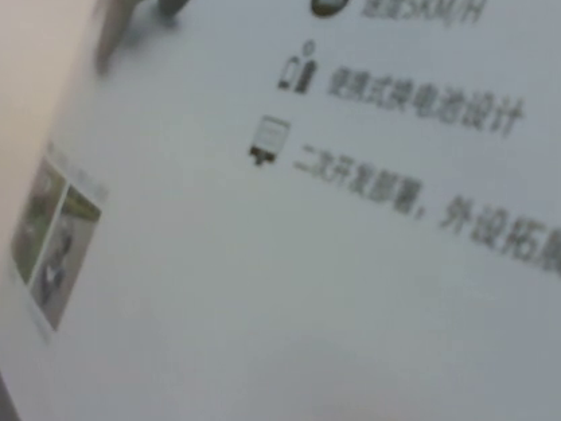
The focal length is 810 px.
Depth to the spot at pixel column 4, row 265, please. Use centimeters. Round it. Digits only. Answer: 21
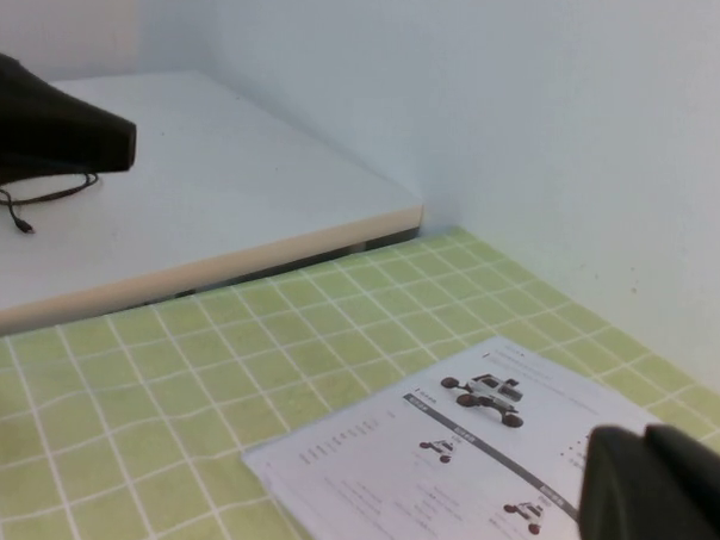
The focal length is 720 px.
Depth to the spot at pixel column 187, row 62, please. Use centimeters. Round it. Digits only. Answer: 127
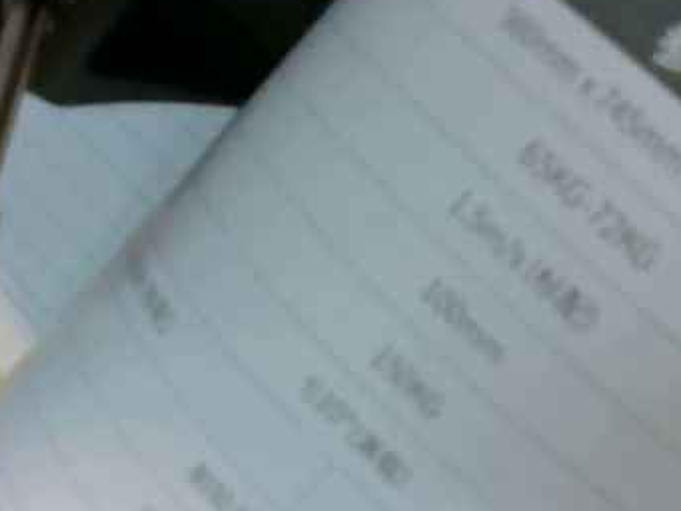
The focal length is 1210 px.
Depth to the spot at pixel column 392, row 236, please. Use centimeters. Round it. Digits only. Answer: 12
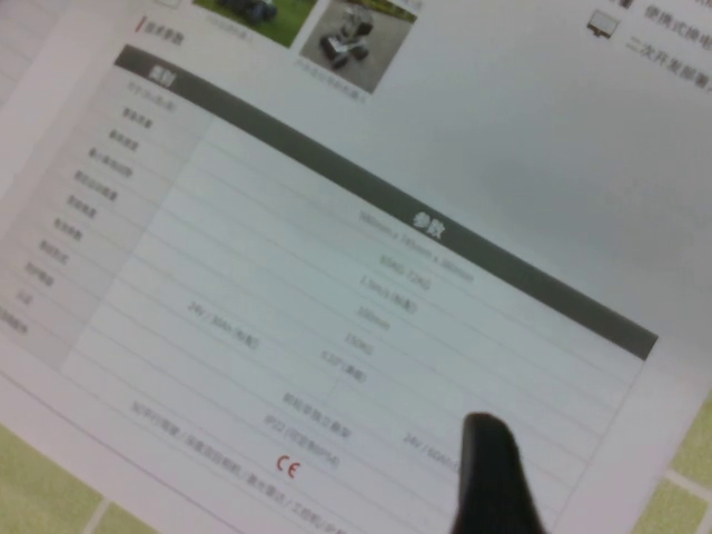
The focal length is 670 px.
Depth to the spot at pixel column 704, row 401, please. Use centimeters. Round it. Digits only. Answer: 18
